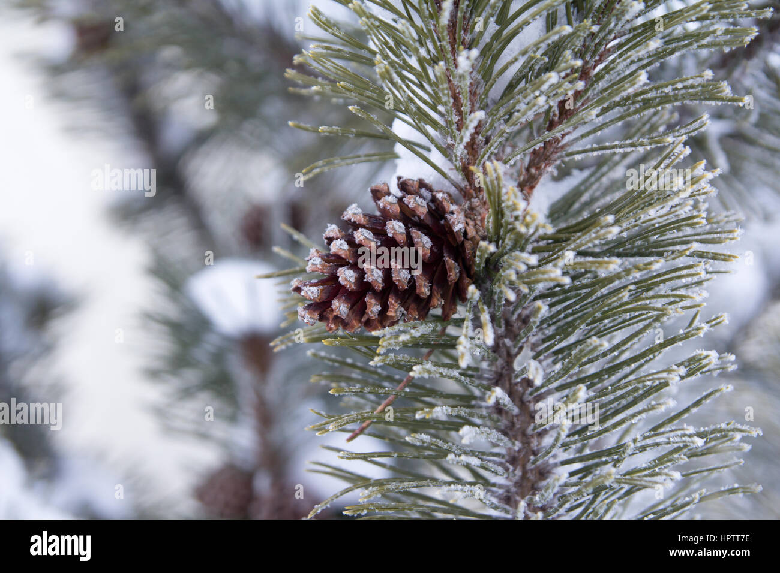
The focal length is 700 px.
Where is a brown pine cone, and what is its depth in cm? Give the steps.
Position in the image: (395, 274)
Opposite edges: (298, 314), (483, 210)
Span in the image = √((483 − 298)² + (314 − 210)²) = 212 px
Physical span ≈ 4.9 cm
Depth = focal length × physical span ÷ span in the image = 700 × 4.9 ÷ 212 = 16.2 cm
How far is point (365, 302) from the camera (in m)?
0.158
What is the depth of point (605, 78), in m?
0.162
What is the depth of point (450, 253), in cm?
16.5
